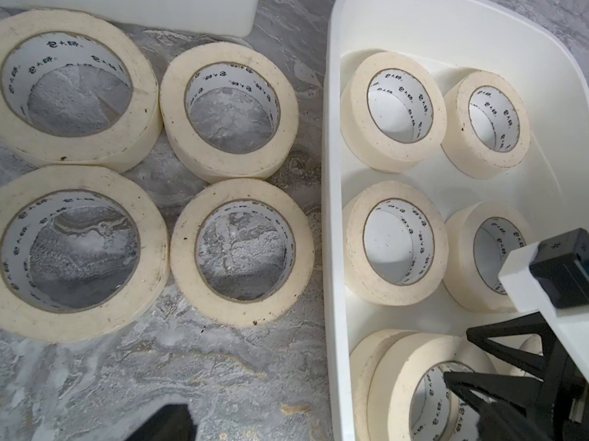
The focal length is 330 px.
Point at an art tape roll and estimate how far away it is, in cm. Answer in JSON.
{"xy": [35, 42], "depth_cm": 24.2}
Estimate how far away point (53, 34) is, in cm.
24.5
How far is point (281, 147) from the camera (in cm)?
29.1
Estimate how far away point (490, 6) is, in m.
0.346
